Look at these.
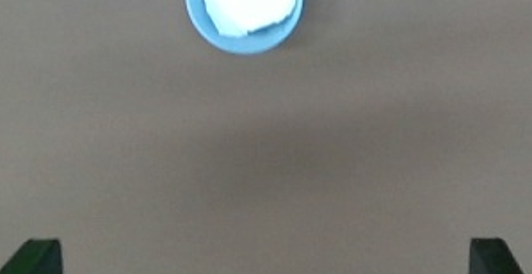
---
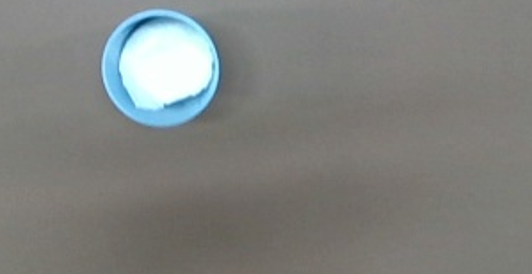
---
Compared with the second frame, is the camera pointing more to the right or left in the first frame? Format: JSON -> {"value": "left"}
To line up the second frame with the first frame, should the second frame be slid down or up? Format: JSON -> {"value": "up"}
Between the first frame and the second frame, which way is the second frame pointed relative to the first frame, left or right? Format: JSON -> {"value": "right"}
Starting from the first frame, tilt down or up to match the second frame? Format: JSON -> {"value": "up"}
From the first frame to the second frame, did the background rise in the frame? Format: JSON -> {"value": "no"}
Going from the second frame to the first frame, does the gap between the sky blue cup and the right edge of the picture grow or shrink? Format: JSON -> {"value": "shrink"}
